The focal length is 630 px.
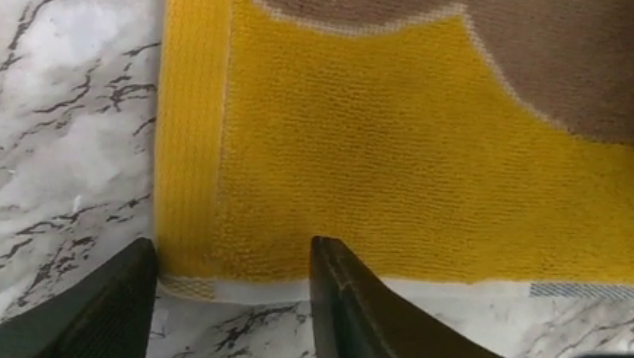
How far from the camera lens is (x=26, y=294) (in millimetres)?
141

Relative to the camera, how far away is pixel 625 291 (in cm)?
21.0

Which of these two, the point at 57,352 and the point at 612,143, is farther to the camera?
the point at 612,143

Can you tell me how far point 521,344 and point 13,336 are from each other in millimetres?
158

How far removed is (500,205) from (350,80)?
0.06 metres

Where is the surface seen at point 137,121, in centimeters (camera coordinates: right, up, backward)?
(-4.1, 1.3, -14.2)

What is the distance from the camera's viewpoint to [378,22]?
15.4 cm

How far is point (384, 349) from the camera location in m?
0.08

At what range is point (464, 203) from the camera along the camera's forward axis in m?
0.17

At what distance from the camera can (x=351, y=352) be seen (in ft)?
0.33

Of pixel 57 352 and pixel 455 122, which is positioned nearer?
pixel 57 352

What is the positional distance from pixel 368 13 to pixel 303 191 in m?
0.05

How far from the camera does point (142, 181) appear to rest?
0.14 m

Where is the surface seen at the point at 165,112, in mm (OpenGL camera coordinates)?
(-34, 15, -138)

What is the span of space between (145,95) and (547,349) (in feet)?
0.48

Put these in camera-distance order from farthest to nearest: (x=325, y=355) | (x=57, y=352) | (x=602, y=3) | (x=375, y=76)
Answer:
(x=602, y=3) > (x=375, y=76) > (x=325, y=355) > (x=57, y=352)

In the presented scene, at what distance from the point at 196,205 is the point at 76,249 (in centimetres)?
3.0

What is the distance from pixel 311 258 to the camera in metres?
0.16

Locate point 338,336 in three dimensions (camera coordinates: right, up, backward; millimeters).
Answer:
(4, -28, -112)

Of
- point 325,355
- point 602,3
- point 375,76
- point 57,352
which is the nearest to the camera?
point 57,352

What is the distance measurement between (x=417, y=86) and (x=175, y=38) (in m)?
0.06

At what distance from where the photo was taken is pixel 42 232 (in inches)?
5.49
